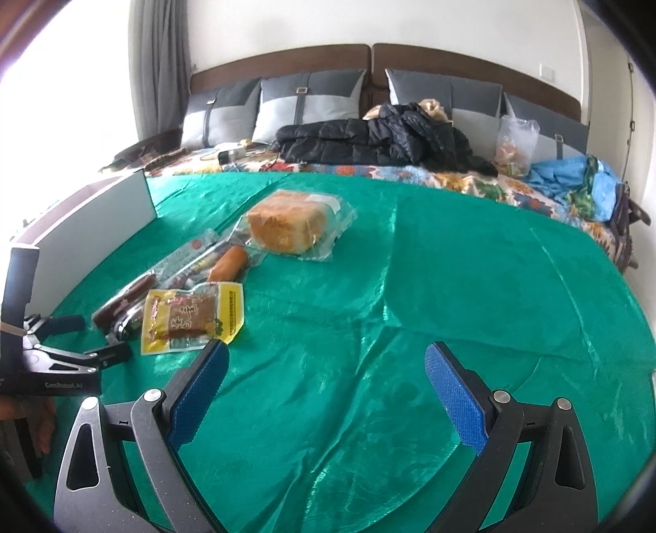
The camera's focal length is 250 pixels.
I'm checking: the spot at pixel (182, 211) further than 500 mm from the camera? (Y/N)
N

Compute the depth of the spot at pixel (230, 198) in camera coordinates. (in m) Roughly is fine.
0.42 m

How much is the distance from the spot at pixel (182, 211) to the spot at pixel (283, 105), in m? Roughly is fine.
0.95 m

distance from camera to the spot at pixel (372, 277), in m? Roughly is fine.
0.24 m

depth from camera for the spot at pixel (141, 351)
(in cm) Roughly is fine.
17 cm

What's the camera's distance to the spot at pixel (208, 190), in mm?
464 mm

